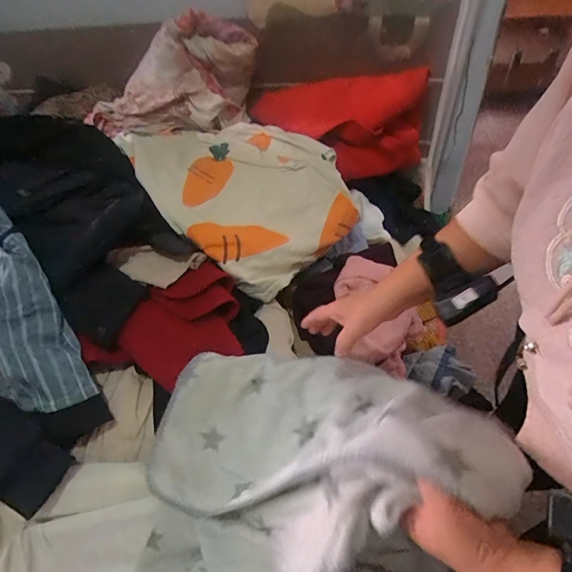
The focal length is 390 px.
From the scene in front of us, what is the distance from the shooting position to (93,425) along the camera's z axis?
22.37 inches

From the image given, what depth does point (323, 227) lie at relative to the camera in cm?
81.5

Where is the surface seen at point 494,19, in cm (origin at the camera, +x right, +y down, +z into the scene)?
(53.5, -68.6, 100.8)

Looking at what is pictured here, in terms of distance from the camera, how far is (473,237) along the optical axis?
439 mm

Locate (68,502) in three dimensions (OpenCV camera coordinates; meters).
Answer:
(-0.303, 0.302, 0.546)

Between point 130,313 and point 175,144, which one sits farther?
point 175,144

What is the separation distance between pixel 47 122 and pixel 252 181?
1.510 ft

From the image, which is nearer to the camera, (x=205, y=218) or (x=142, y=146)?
(x=205, y=218)

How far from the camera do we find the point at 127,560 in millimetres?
551

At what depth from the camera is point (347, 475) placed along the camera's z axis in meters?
0.384

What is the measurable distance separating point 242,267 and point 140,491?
1.299 ft

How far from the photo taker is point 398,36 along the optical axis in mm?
946

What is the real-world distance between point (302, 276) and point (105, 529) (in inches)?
22.20

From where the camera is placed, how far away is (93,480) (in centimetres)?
56.3

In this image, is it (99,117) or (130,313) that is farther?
(99,117)

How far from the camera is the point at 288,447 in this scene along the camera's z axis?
21.37 inches

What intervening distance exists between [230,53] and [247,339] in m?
0.729

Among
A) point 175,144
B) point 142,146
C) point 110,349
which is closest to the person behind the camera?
point 110,349

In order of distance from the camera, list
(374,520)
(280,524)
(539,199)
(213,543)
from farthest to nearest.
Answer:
1. (213,543)
2. (280,524)
3. (374,520)
4. (539,199)

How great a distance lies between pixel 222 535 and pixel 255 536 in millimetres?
52

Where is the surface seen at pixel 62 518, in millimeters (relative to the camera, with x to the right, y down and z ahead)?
(-305, 318, 537)

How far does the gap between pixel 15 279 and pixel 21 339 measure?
8.9 cm

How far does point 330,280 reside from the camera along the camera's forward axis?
913 millimetres
